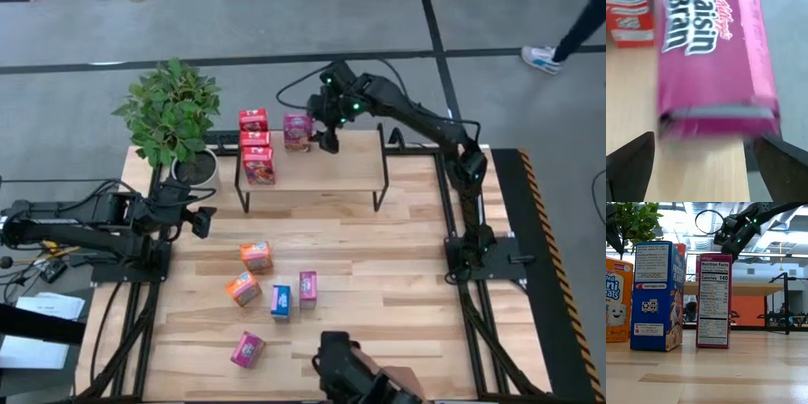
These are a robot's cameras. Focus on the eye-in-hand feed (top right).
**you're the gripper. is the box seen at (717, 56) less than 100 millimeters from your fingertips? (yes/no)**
yes

